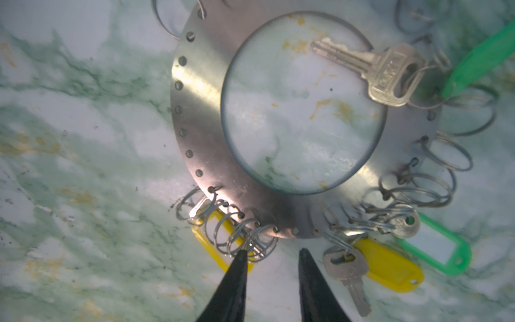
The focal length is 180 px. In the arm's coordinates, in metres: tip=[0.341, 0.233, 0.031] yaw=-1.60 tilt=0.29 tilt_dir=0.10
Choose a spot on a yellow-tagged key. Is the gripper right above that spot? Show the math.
Yellow-tagged key: pixel (392, 271)
Where the gripper would land: (270, 237)
Offset right in the image: about 0.075 m
Offset up in the image: about -0.018 m
Image right, in the arm's axes = (cos(yaw), sin(yaw)) = (cos(-1.60), sin(-1.60)) = (-0.029, -1.000)
Image up, in the arm's axes = (-sin(yaw), cos(yaw)) = (1.000, -0.029)
Move = offset right * image right + offset up * image up = 0.075 * (-0.029, -1.000) + (-0.018) * (1.000, -0.029) = (-0.020, -0.074) m
Target = tip + move = (0.341, 0.233) + (-0.020, -0.074) = (0.321, 0.159) m
Distance to move = sqrt((-0.020)^2 + (-0.074)^2) = 0.077 m
Lined up (within 0.02 m)? 0.077 >= 0.02, so no
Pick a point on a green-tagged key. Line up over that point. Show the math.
Green-tagged key: pixel (440, 248)
Where the gripper would land: (270, 237)
Offset right in the image: about 0.102 m
Offset up in the image: about -0.004 m
Image right, in the arm's axes = (cos(yaw), sin(yaw)) = (cos(-1.60), sin(-1.60)) = (-0.029, -1.000)
Image up, in the arm's axes = (-sin(yaw), cos(yaw)) = (1.000, -0.029)
Move = offset right * image right + offset up * image up = 0.102 * (-0.029, -1.000) + (-0.004) * (1.000, -0.029) = (-0.007, -0.102) m
Target = tip + move = (0.341, 0.233) + (-0.007, -0.102) = (0.334, 0.131) m
Distance to move = sqrt((-0.007)^2 + (-0.102)^2) = 0.102 m
Lined up before the move (within 0.02 m)? 0.102 >= 0.02, so no
